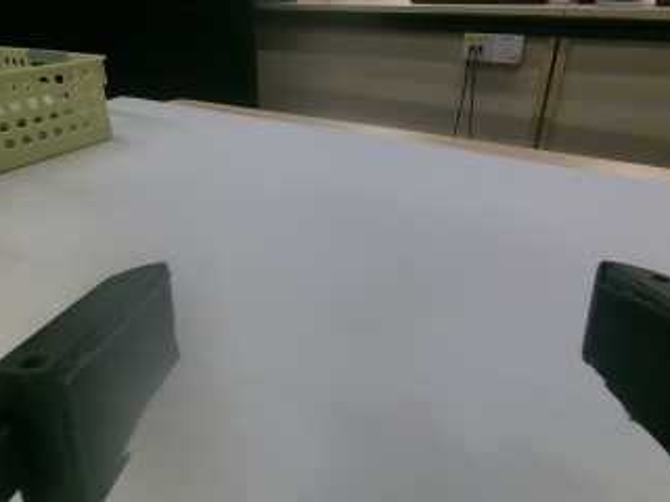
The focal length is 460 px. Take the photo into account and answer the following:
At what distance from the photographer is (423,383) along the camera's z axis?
189mm

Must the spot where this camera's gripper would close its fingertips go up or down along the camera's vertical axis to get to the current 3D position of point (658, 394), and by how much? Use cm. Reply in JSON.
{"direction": "down", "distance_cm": 1.7}

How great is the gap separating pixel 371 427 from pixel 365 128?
1.574 feet

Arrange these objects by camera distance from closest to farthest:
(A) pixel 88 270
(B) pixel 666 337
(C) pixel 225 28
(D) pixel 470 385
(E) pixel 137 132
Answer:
(B) pixel 666 337 < (D) pixel 470 385 < (A) pixel 88 270 < (E) pixel 137 132 < (C) pixel 225 28

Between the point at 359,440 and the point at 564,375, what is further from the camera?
the point at 564,375

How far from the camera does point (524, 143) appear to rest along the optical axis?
1.47 m

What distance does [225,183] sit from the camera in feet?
1.23

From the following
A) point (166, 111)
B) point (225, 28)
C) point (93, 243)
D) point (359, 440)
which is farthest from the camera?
point (225, 28)

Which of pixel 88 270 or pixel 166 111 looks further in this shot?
pixel 166 111

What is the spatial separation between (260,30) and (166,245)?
168.0 cm

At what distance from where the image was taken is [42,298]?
0.24 meters

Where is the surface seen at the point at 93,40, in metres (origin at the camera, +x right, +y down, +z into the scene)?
(-0.572, -0.498, 1.074)

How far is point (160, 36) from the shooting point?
1240 mm

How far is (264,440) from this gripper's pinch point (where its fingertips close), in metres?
0.09

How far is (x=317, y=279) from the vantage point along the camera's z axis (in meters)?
0.26

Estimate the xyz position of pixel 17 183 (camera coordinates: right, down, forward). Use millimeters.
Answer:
(-267, -57, 382)

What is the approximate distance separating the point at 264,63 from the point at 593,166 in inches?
62.36

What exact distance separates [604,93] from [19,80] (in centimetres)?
144.0

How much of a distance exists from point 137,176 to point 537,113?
135.1 cm

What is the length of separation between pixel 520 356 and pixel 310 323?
9.7 centimetres

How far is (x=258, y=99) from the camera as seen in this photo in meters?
1.71

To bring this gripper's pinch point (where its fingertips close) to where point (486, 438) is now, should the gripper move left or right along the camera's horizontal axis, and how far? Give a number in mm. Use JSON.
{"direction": "right", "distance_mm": 46}

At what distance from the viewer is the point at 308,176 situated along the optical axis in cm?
38.3

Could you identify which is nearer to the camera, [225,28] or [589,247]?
[589,247]

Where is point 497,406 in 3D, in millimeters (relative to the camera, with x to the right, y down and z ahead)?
(64, 61, 177)

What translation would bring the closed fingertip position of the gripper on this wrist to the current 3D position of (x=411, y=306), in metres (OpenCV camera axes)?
(0.029, 0.022, 0.120)

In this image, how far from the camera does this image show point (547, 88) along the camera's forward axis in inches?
53.97
